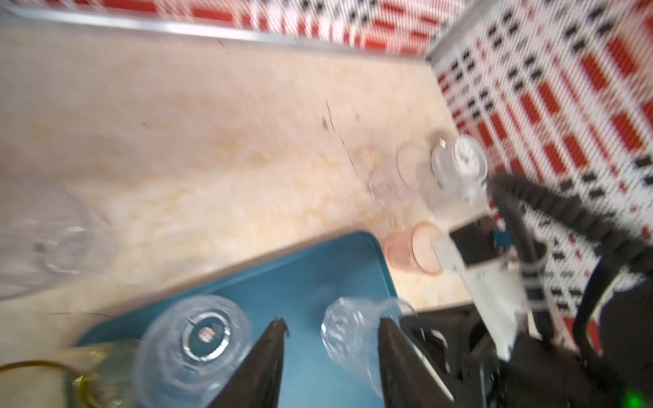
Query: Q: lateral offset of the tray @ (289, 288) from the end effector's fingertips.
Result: Maybe 5.6 cm left.
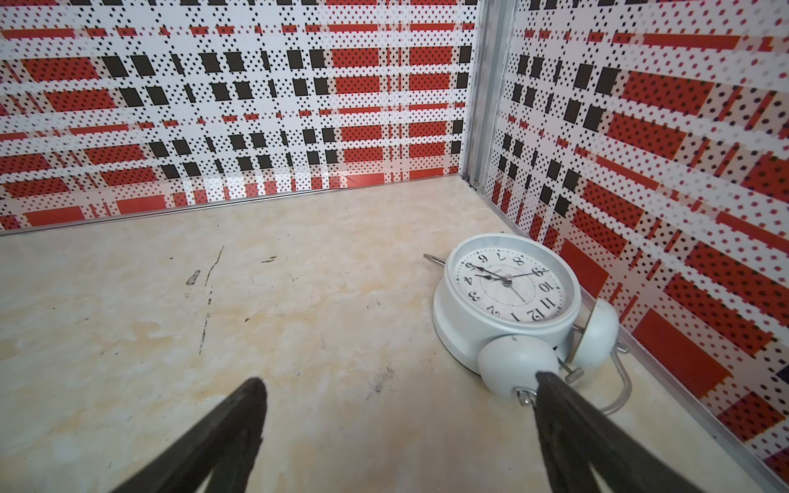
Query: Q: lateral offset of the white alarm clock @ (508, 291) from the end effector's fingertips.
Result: Maybe 8.9 cm right.
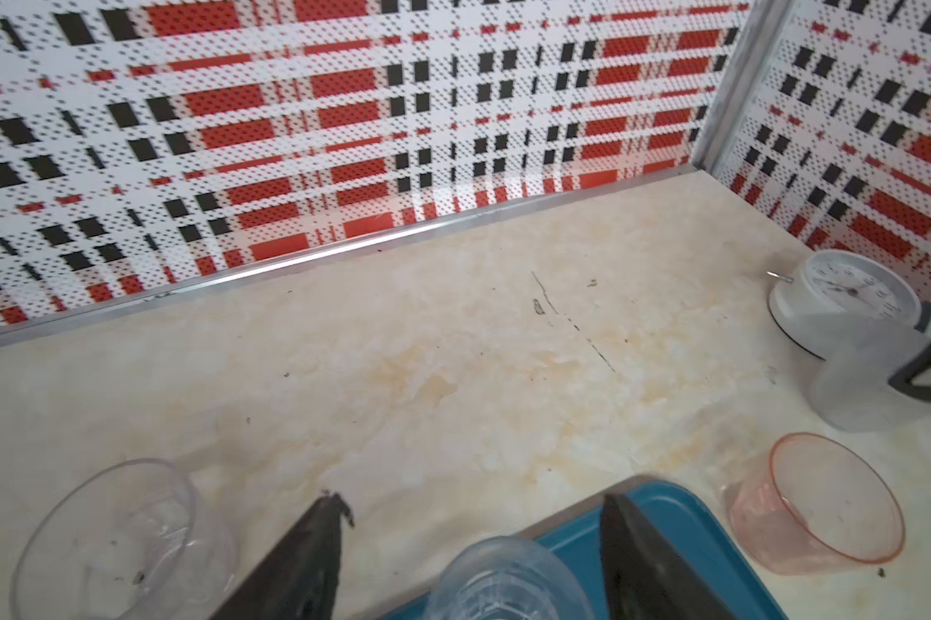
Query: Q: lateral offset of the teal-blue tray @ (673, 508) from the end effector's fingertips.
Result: Maybe 15.8 cm right.
